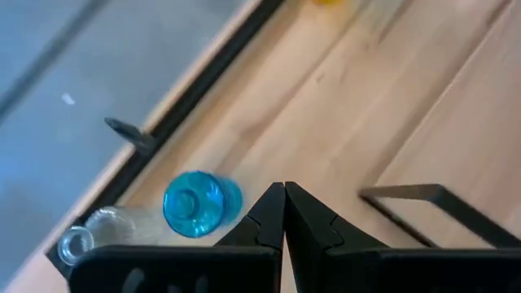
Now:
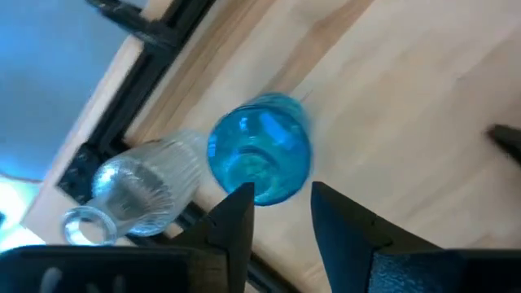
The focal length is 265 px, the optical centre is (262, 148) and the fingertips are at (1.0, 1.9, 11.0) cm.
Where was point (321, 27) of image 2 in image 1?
[246, 134]
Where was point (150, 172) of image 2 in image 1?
[125, 218]
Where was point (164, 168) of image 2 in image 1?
[135, 216]
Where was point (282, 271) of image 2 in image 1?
out of view
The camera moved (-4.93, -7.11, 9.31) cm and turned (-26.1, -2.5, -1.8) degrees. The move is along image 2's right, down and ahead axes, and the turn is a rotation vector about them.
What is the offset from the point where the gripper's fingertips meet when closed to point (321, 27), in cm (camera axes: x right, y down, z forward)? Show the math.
Same point in image 1: (246, 134)
Lens distortion: small
With the camera's turn undone = (246, 134) rotated by (26.1, 2.5, 1.8) degrees = (259, 0)
Shift in x = 259 - 321 = -62 px
Pixels from centre = 259 - 262 = -3 px
Depth = (focal length × move right - pixels from centre × move ahead) / shift = (265 × (-4.93) - (-3) × 9.31) / (-62) = (-1306.45 - (-27.93)) / (-62) = -1278.52 / (-62) = 20.6 cm
Right of the camera = (x - centre x) × depth / focal length = (321 - 262) × 20.6 / 265 = 4.6 cm
Down from the camera = (y - centre y) × depth / focal length = (27 - 148) × 20.6 / 265 = -9.4 cm
From the fingertips = (right, down, depth) - fingertips = (4.6, -9.4, 20.6) - (1.0, 1.9, 11.0) = (3.6, -11.3, 9.6) cm
Is that point where the fingertips would close? no
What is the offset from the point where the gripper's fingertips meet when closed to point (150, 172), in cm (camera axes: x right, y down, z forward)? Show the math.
Same point in image 1: (125, 218)
Lens distortion: small
With the camera's turn undone = (125, 218) rotated by (26.1, 2.5, 1.8) degrees = (141, 91)
Shift in y = 91 - 172 = -81 px
Pixels from centre = 91 - 148 = -57 px
Depth = (focal length × move down - pixels from centre × move ahead) / shift = (265 × (-7.11) - (-57) × 9.31) / (-81) = (-1884.15 - (-530.67)) / (-81) = -1353.48 / (-81) = 16.7 cm
Right of the camera = (x - centre x) × depth / focal length = (150 - 262) × 16.7 / 265 = -7.1 cm
Down from the camera = (y - centre y) × depth / focal length = (172 - 148) × 16.7 / 265 = 1.5 cm
From the fingertips = (right, down, depth) - fingertips = (-7.1, 1.5, 16.7) - (1.0, 1.9, 11.0) = (-8.1, -0.4, 5.7) cm
Is that point where the fingertips would close? no
